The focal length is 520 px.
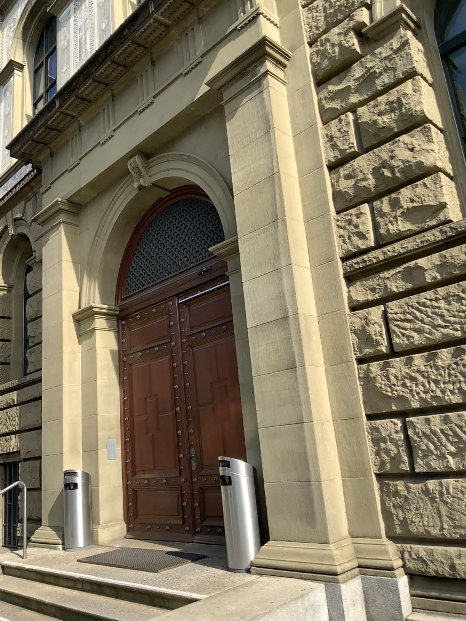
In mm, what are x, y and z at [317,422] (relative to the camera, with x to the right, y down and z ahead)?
(774, 1065, 4660)

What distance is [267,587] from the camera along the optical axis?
13.4ft

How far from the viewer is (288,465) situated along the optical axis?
4.82 m

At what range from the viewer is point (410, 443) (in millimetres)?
4316

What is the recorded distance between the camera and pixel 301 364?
16.0ft

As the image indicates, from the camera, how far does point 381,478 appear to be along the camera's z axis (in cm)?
449

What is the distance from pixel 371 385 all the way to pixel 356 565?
1.50 m

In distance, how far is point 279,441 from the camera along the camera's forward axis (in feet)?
16.2

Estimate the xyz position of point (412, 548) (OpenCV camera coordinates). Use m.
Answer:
(1.45, 1.97, 4.17)

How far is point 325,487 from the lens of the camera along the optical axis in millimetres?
4469

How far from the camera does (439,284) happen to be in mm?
4348

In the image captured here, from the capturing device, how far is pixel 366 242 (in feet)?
16.3

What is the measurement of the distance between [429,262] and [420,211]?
1.62 feet

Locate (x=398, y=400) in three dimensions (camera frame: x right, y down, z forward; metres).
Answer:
(1.42, 0.83, 4.43)
